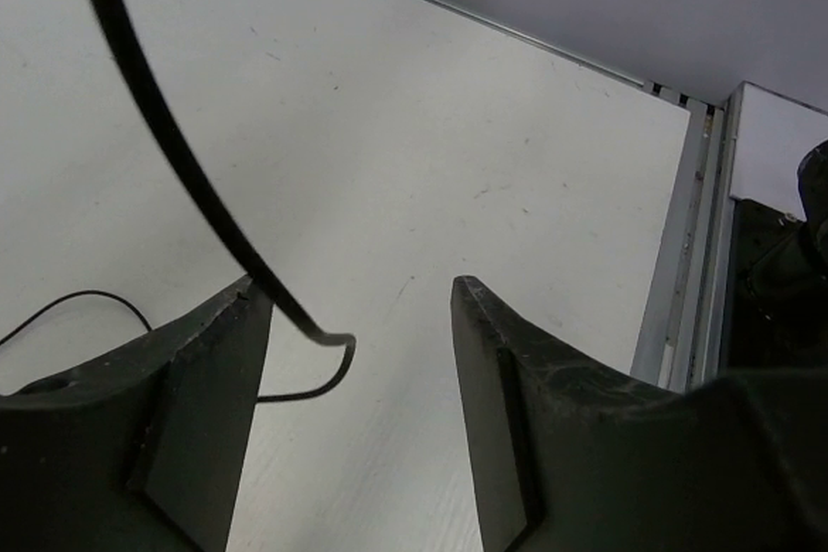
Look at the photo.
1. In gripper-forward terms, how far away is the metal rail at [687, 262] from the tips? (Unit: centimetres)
17.4
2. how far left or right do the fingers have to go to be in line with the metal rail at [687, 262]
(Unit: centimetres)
right: 24.9
